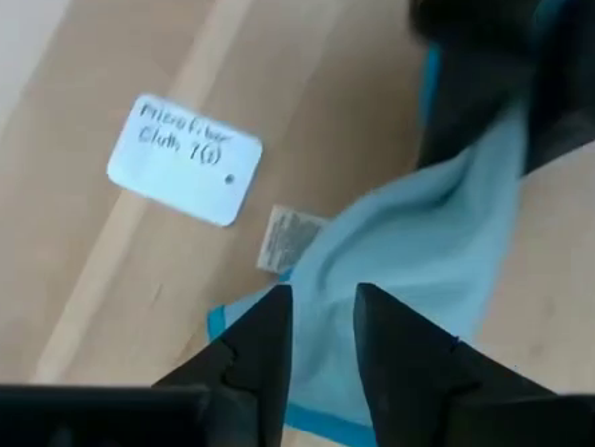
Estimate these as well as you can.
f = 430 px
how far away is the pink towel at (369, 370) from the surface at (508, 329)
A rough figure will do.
I don't see any pink towel in this image.

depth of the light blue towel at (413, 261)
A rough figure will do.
That's 150 mm.

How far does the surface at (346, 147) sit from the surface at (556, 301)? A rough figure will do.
About 100 mm.

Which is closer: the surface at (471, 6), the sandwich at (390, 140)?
I can't answer that: there isn't a sandwich in the photo.

